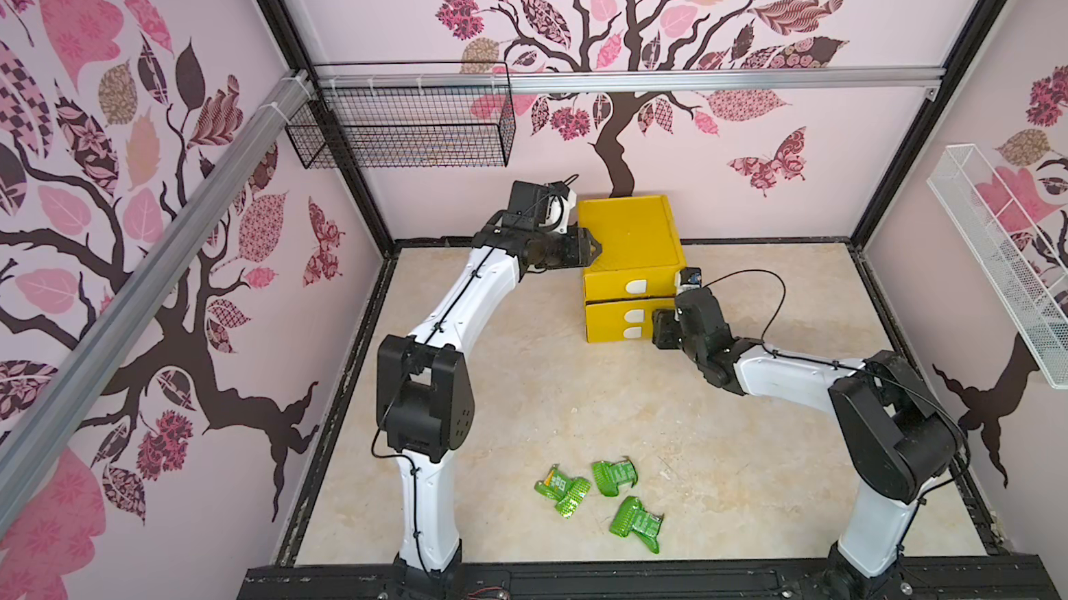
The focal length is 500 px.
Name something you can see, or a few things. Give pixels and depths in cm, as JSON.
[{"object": "black wire basket", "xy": [354, 116], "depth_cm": 106.7}]
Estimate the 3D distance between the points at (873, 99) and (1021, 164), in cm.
30.1
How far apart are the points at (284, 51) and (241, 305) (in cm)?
45.1
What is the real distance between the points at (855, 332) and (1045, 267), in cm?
35.7
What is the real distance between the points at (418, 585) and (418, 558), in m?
0.045
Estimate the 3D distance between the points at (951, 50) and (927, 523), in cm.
83.9
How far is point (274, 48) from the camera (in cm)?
85.9
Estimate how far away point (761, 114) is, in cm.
102.6
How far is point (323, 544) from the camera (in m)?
0.808
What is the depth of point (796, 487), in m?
0.862
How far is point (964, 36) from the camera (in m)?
0.879
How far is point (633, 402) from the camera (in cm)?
96.2
